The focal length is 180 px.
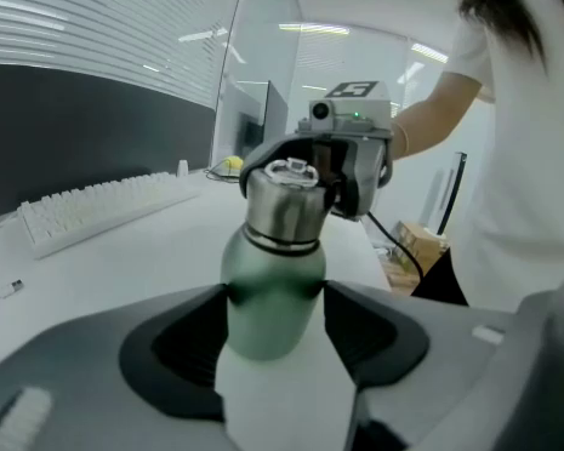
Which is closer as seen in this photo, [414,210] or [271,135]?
[271,135]

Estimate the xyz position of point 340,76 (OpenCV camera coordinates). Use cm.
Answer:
(63.8, -151.8, 148.1)

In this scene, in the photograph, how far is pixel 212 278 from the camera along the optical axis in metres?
0.205

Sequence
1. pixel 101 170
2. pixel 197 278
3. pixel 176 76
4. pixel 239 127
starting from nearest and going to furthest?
pixel 197 278, pixel 101 170, pixel 176 76, pixel 239 127

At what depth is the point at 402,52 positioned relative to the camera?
1227 mm

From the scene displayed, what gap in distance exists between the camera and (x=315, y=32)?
1.312 meters

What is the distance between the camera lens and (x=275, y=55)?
126.8 centimetres

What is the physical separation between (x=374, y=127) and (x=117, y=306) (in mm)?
303

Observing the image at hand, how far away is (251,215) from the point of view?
102 millimetres

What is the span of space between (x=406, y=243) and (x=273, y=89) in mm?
1766

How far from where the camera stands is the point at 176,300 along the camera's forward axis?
8.6 centimetres

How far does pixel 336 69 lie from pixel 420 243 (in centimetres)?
190.1

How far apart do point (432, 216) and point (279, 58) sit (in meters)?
2.402

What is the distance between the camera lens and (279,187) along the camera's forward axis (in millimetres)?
93

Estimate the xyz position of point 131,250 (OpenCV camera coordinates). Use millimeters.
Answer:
(-197, 40, 200)

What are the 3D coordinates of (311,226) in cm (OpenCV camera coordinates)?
(1.7, 0.1, 10.4)

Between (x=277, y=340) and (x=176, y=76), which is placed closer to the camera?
(x=277, y=340)

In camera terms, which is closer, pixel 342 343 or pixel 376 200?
pixel 342 343

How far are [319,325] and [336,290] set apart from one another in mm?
88

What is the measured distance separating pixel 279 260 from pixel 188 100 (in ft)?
2.141

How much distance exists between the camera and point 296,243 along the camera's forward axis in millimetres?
105

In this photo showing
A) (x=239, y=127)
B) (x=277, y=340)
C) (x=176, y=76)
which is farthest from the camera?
(x=239, y=127)

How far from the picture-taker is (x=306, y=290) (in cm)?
11.3
